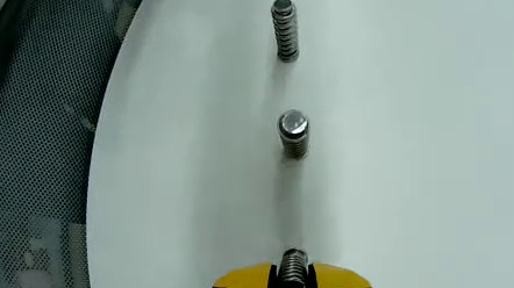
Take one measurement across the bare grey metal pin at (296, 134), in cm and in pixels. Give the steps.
True span ≈ 1.4 cm
Endpoints: (279, 134), (308, 134)
Span in pixels = 308 - 279 = 29 px
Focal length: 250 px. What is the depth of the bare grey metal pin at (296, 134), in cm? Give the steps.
Depth = focal length * true span / span in pixels = 250 * 1.4 / 29 = 12.1 cm
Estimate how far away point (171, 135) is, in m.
0.18
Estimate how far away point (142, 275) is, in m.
0.15
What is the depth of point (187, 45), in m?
0.19
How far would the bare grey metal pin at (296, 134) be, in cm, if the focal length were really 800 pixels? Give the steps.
Depth = focal length * true span / span in pixels = 800 * 1.4 / 29 = 38.6 cm
